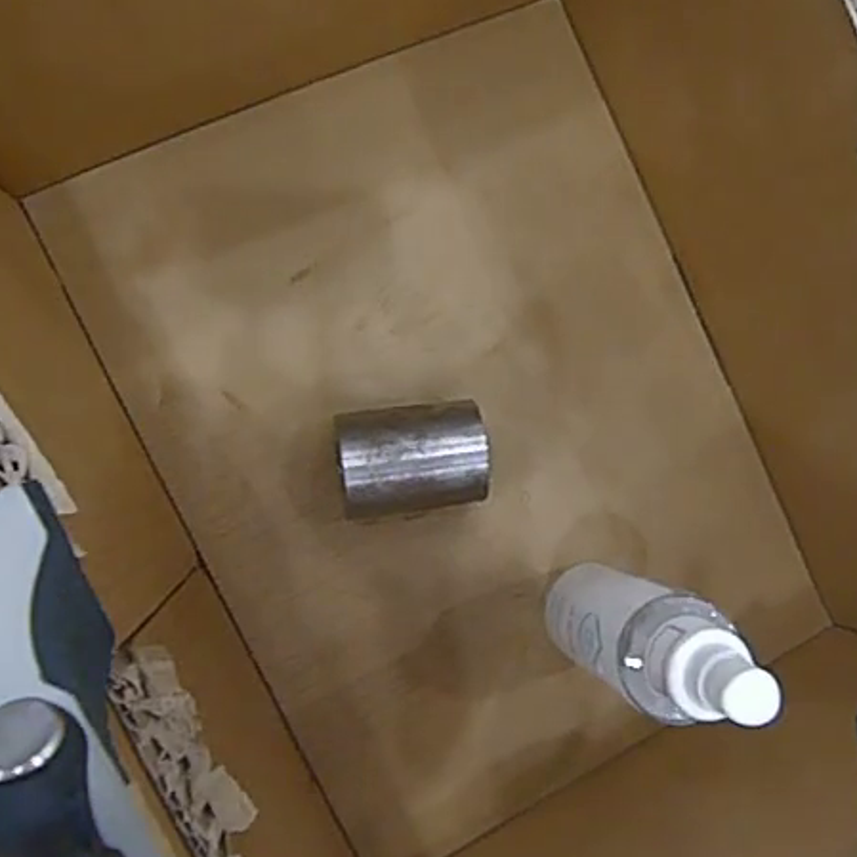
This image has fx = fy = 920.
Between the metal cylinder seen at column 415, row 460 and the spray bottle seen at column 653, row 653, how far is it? ~10.7 centimeters.
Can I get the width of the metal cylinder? ~5.2 centimeters.
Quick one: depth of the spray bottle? ~26.0 centimeters.
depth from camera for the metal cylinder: ~31.7 centimeters.
